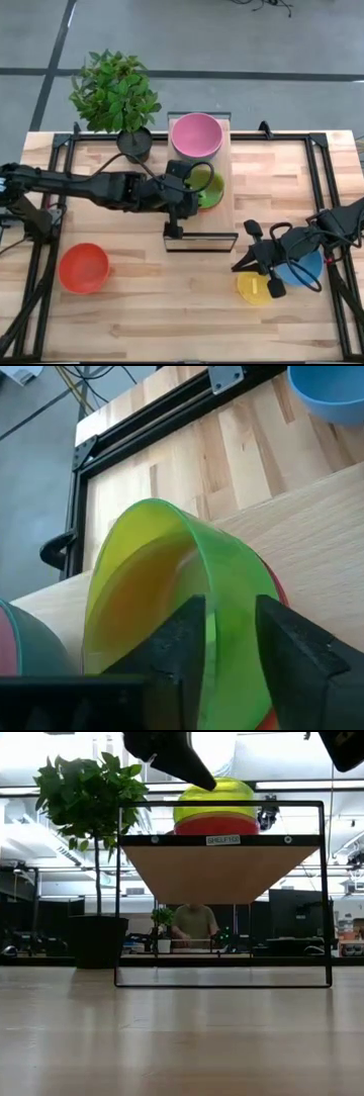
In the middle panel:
Query: Give the two-axis move, ignoring depth, that centers the gripper on the teal bowl at [27, 654].
Result: Adjust 4.2 inches to the left and 2.4 inches down.
Query: How far forward of the tool tip is the teal bowl at [27, 654], along the tool axis?
Result: Around 2.2 inches to go.
